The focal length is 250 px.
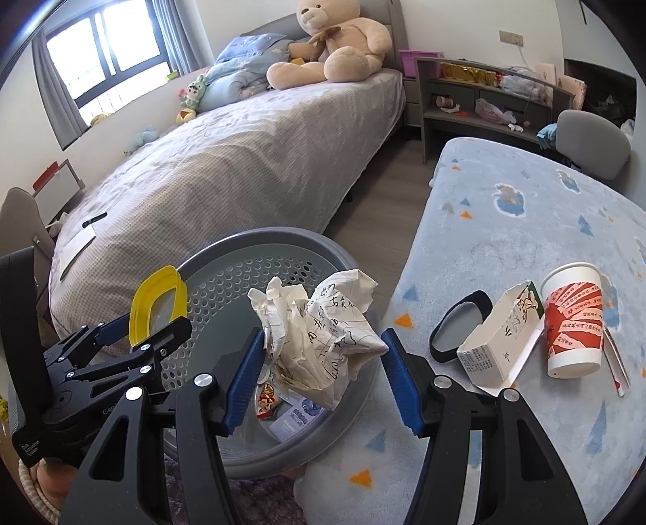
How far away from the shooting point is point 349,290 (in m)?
0.124

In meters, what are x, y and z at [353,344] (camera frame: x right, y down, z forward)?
(0.013, 0.032, 0.102)

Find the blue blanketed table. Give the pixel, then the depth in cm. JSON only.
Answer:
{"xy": [525, 226], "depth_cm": 23.8}

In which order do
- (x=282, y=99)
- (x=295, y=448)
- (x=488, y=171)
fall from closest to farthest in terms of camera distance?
(x=295, y=448)
(x=488, y=171)
(x=282, y=99)

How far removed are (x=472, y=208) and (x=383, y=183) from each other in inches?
36.13

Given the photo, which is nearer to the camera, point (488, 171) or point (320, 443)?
point (320, 443)

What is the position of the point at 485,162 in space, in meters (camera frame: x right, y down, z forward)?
(0.291, -0.195, 0.347)

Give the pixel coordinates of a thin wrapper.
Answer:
(616, 360)

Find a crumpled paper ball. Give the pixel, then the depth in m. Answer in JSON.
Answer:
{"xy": [323, 327], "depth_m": 0.112}

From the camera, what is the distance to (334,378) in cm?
10.2

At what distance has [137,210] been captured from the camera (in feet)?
1.192

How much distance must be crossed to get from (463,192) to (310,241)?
0.756ft

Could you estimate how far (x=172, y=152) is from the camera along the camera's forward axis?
0.598m

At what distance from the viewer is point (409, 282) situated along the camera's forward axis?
227mm

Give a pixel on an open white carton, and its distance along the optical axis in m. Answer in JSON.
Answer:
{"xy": [501, 335], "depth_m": 0.135}

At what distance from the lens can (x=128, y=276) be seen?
34.5 cm

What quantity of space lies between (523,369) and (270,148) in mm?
632

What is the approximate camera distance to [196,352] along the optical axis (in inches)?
11.78

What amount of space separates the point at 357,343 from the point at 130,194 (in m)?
0.620

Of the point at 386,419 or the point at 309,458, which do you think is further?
the point at 386,419

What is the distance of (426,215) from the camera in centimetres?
28.3

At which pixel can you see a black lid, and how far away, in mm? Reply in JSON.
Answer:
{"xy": [456, 323], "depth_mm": 190}
